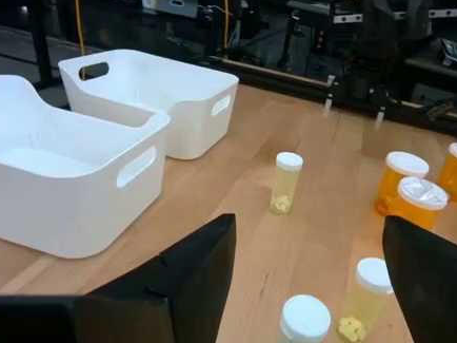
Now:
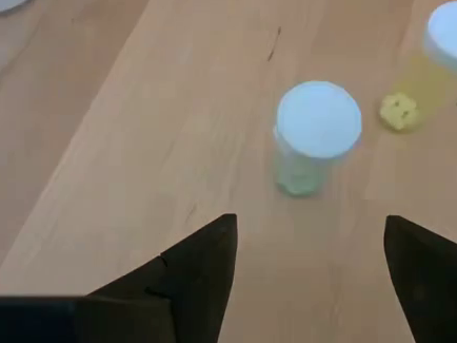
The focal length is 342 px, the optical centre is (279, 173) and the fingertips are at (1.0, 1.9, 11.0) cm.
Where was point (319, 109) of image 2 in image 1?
[306, 308]
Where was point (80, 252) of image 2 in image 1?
out of view
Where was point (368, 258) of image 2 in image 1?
out of view
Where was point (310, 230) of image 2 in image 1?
out of view
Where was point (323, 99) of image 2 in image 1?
[308, 303]
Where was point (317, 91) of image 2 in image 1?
[304, 299]
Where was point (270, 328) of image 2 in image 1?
out of view
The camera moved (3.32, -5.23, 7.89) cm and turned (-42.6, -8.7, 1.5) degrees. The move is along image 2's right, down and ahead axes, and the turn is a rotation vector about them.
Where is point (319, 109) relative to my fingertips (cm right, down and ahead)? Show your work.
In image 1: (306, 308)
Lens distortion: small
Without the rotation = (306, 308) rotated by (42.6, 8.7, -1.5) degrees = (362, 39)
Shift in y = 39 - 109 = -70 px
Pixels from centre = 39 - 173 = -134 px
Depth = (focal length · move down - pixels from centre · move ahead) / shift = (342 · (-5.23) - (-134) · 7.89) / (-70) = (-1788.66 - (-1057.26)) / (-70) = -731.4 / (-70) = 10.4 cm
Right of the camera = (x - centre x) · depth / focal length = (319 - 279) · 10.4 / 342 = 1.2 cm
Down from the camera = (y - centre y) · depth / focal length = (109 - 173) · 10.4 / 342 = -1.9 cm
From the fingertips = (right, down, depth) - fingertips = (1.2, -1.9, 10.4) - (1.0, 1.9, 11.0) = (0.2, -3.8, -0.6) cm
Would the fingertips close on that exact spot? no
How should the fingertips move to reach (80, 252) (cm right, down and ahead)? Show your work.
In image 1: out of view, so can't triangulate
Depth by eye ≈ 15.0 cm
Right of the camera = (x - centre x) · depth / focal length = (80 - 279) · 15.0 / 342 = -8.7 cm
Down from the camera = (y - centre y) · depth / focal length = (252 - 173) · 15.0 / 342 = 3.5 cm
From the fingertips = (right, down, depth) - fingertips = (-8.7, 3.5, 15.0) - (1.0, 1.9, 11.0) = (-9.7, 1.6, 4.0) cm
Would the fingertips close on that exact spot? no
